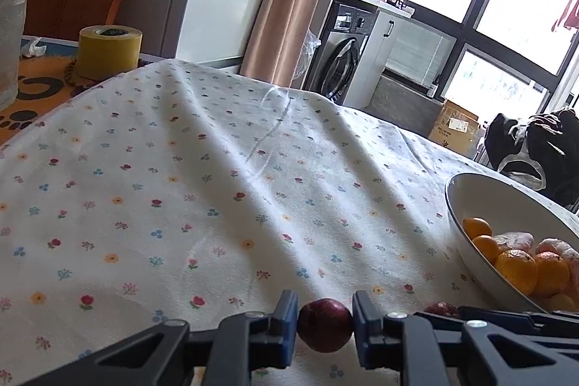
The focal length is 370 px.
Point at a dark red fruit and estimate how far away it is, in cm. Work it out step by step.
Position in the image: (324, 320)
Opposite edges: (306, 343), (344, 305)
Size in the image = sqrt((344 - 306)^2 + (343 - 305)^2) = 54 px
Real size ≈ 2.0 cm
Distance = focal length * real size / size in the image = 370 * 2.0 / 54 = 13.7 cm
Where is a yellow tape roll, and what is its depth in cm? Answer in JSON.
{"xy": [108, 50], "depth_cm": 32.0}
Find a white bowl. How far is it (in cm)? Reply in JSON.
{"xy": [490, 198], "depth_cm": 34.8}
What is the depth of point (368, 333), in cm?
10.3
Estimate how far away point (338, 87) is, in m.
1.96
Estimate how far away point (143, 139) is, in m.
0.26
